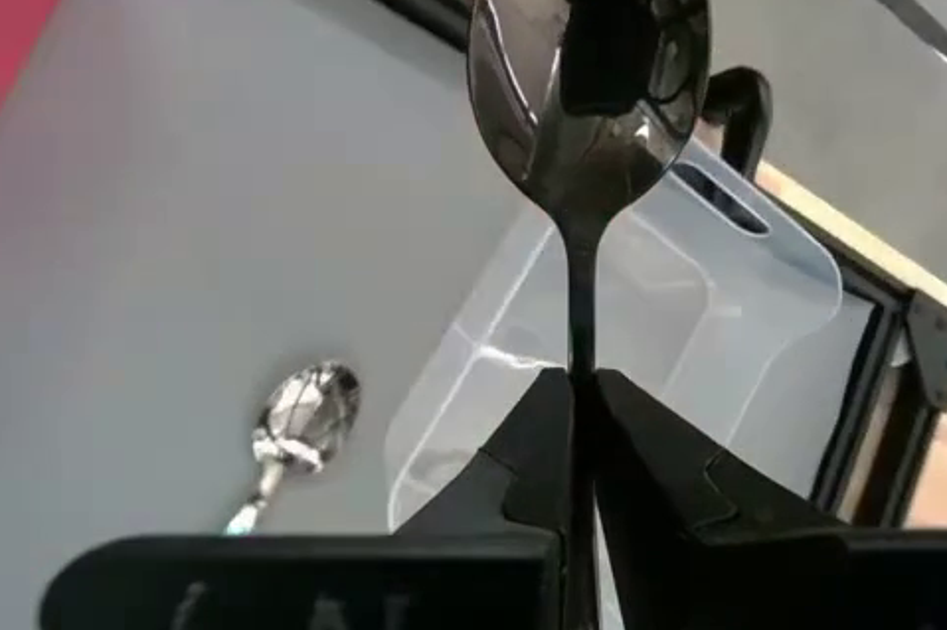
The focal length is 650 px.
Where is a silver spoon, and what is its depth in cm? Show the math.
Pixel: (301, 435)
Endpoints: (252, 435), (322, 466)
Apparent span = sqrt((322 - 252)^2 + (466 - 435)^2) = 77 px
Real span: about 3.4 cm
Depth = focal length * real span / apparent span = 650 * 3.4 / 77 = 28.7 cm
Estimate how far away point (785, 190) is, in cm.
37.9
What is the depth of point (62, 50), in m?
0.261
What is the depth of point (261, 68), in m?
0.288
